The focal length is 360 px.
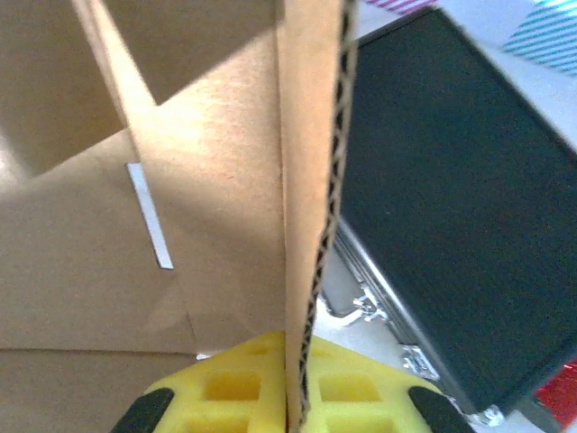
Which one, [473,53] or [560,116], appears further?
[560,116]

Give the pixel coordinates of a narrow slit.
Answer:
[149, 217]

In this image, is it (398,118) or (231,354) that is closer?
(231,354)

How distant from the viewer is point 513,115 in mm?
289

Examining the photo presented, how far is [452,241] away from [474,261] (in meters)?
0.021

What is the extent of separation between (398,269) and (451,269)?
38mm

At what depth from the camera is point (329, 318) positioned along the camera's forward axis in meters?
0.295

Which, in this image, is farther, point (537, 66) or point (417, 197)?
point (537, 66)

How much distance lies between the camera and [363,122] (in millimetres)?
280

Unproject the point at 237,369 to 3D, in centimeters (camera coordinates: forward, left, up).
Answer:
(7.1, 0.9, -3.1)

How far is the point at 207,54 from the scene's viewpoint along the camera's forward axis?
0.224 ft

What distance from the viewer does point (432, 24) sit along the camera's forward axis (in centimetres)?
31.4

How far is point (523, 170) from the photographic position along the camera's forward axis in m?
0.275

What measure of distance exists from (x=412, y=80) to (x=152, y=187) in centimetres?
26.9

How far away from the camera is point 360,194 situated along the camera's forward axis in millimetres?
262

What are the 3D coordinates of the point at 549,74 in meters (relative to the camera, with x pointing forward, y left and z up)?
(0.388, -0.293, 0.158)

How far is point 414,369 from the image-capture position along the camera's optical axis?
26.1 centimetres

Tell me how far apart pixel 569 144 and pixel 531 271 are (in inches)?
4.59
